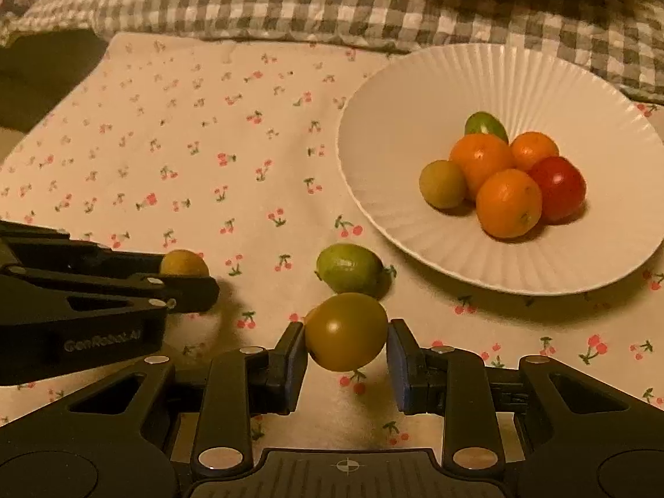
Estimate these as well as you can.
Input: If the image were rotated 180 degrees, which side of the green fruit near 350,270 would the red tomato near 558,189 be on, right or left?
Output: left
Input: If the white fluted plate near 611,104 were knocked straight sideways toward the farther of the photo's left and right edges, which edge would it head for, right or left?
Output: left
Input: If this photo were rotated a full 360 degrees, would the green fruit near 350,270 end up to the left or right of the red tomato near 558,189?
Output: left
